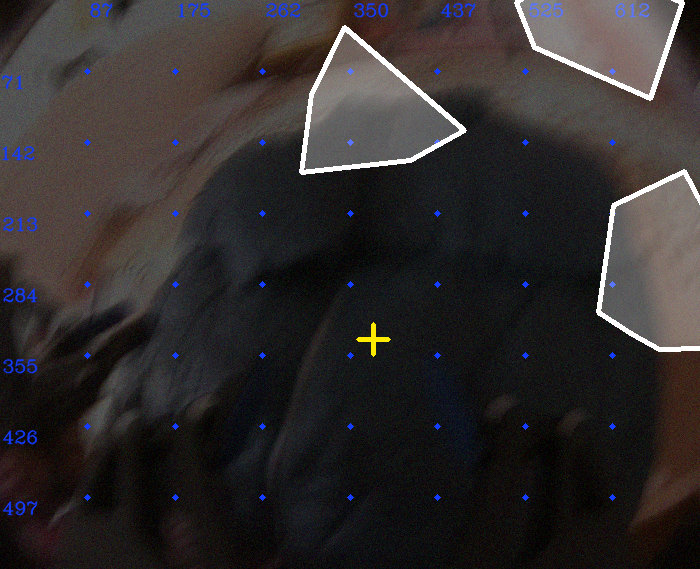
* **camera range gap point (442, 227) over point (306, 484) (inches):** 2.2
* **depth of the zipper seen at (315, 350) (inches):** 7.1
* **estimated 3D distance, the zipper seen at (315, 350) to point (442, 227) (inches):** 5.1
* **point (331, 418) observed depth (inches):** 5.9
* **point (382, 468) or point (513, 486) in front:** point (513, 486)
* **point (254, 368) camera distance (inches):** 3.7
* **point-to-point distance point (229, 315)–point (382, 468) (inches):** 6.5
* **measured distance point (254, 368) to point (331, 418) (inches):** 3.0
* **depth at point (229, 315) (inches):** 8.3
